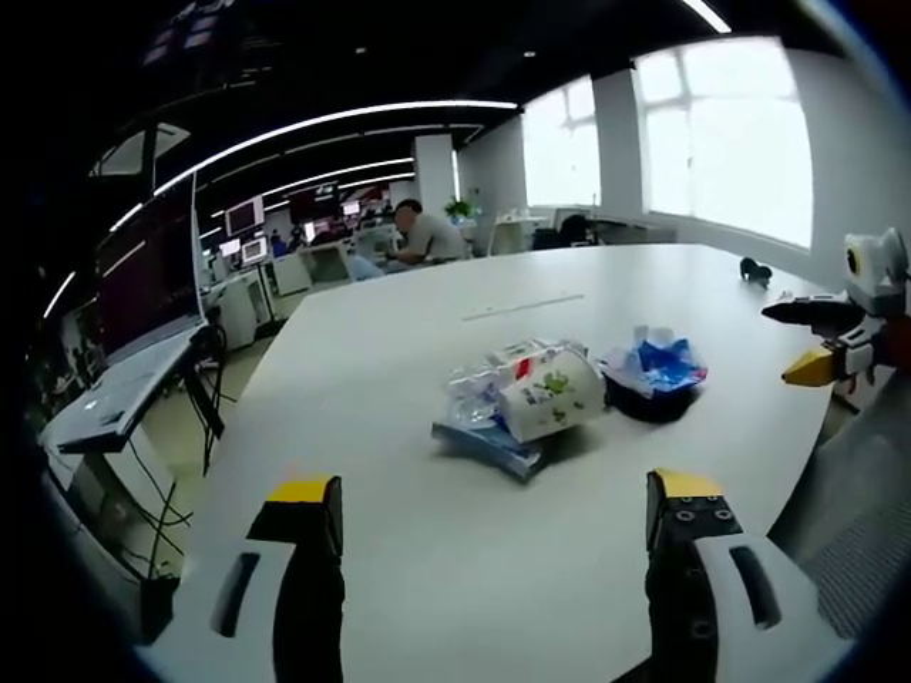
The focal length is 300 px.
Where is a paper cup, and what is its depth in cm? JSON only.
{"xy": [561, 394], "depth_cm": 25.2}
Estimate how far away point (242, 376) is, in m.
2.04
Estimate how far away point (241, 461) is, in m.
0.26
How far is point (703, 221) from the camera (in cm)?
186.4
